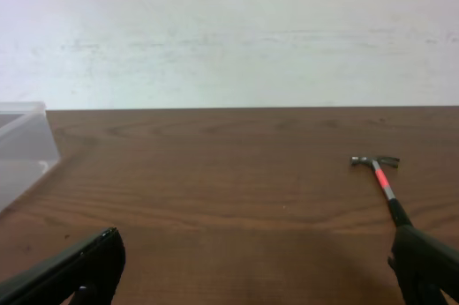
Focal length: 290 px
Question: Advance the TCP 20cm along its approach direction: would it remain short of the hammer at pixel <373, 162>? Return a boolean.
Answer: True

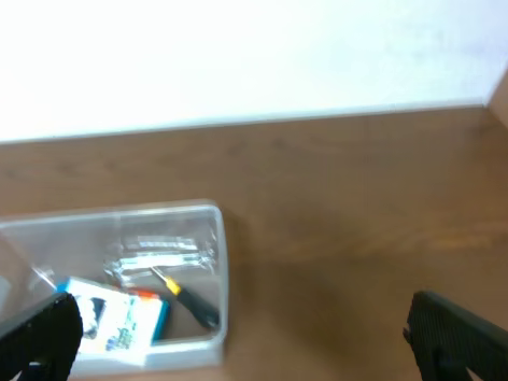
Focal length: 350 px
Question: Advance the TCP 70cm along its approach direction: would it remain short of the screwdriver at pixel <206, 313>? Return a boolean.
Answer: False

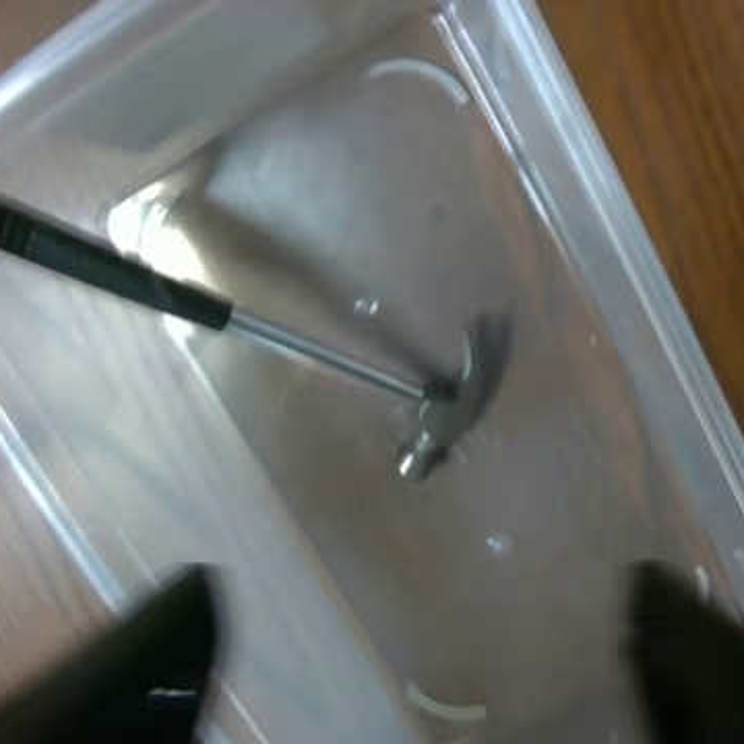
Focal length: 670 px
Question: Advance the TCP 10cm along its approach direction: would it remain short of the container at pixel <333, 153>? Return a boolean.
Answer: True

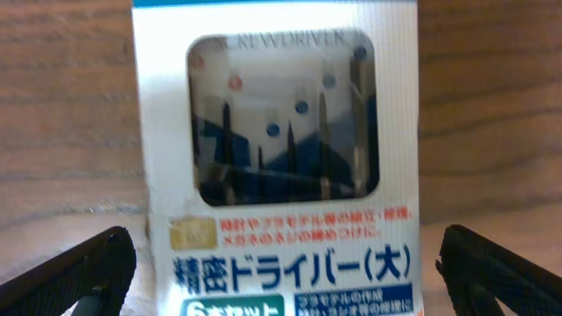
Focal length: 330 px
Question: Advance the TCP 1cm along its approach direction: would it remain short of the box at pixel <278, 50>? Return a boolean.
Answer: True

